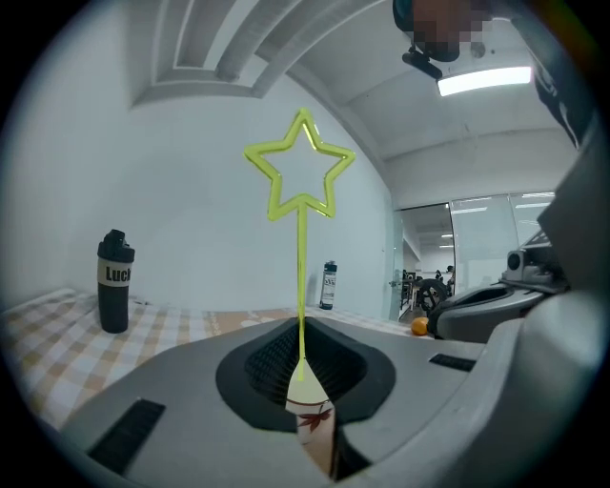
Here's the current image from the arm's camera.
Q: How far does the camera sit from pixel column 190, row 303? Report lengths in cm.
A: Around 40.3 cm.
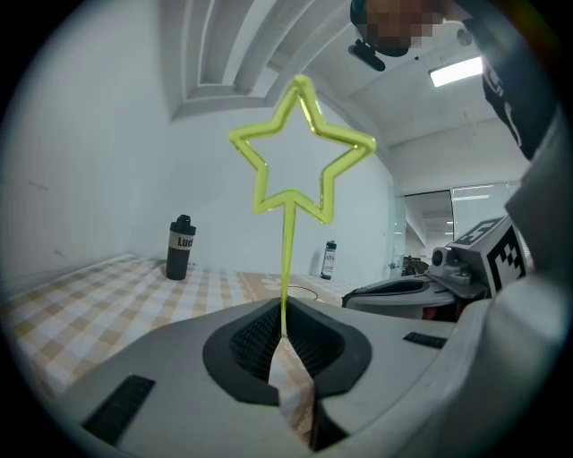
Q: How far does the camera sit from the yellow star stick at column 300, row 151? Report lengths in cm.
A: Around 87.6 cm.
